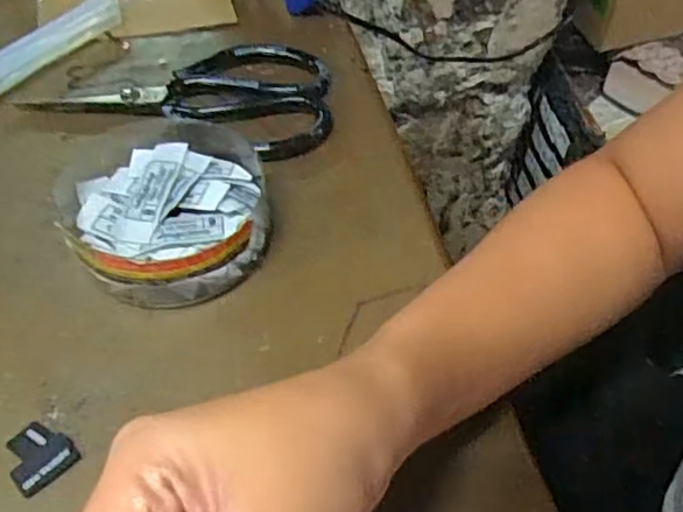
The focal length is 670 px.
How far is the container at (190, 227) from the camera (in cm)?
34.2
